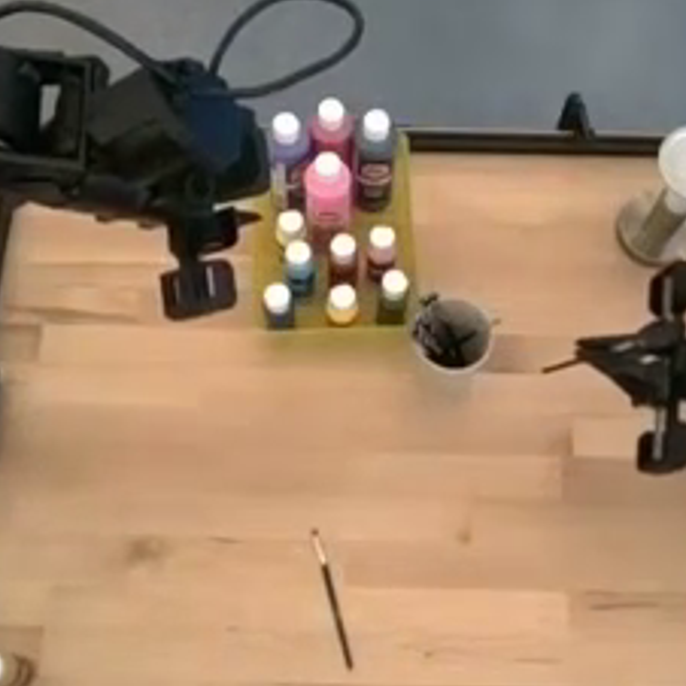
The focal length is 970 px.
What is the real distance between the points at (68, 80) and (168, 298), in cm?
17.4
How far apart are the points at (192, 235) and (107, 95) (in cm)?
15.0
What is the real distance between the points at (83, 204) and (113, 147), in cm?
5.6
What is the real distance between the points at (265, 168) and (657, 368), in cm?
40.5
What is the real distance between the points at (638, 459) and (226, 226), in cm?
43.0
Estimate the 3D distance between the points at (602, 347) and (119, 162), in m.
0.48
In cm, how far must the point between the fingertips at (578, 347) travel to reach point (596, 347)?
1.6
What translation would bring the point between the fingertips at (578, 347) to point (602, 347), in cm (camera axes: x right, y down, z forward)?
2.1, 0.0, 0.0
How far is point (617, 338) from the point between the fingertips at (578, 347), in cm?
3.5
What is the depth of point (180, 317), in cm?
66.8
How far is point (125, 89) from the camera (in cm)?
53.5
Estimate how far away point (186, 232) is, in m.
0.67
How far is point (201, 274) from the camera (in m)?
0.66
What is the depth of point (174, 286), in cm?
66.7
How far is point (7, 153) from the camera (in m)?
0.53
